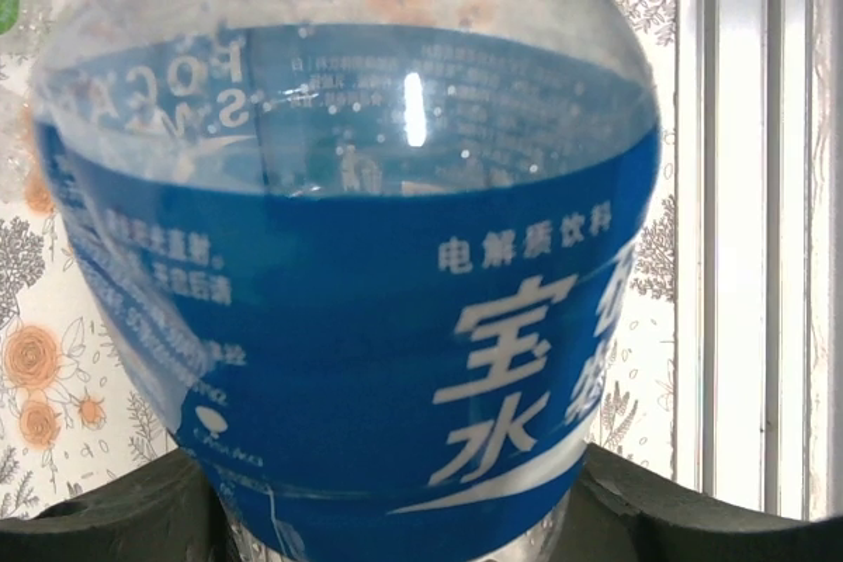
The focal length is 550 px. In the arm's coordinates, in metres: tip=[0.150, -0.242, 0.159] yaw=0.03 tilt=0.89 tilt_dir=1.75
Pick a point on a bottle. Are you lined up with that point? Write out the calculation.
Bottle: at (13, 27)
Spot straight below the gripper: (454, 374)
Error right in the picture ≈ -0.258 m
Error up in the picture ≈ 0.207 m
Picture right, in the arm's axes = (cos(yaw), sin(yaw)) = (cos(0.03), sin(0.03)) = (1.000, 0.030)
Picture up, in the arm's axes = (-sin(yaw), cos(yaw)) = (-0.030, 1.000)
Move = error right · picture right + error up · picture up = -0.258 · (1.000, 0.030) + 0.207 · (-0.030, 1.000) = (-0.264, 0.199) m
New position = tip + move = (0.150, -0.242) + (-0.264, 0.199) = (-0.114, -0.043) m
Distance to move = √((-0.264)² + 0.199²) = 0.331 m
Lined up (within 0.02 m)? 0.331 ≥ 0.02, so no
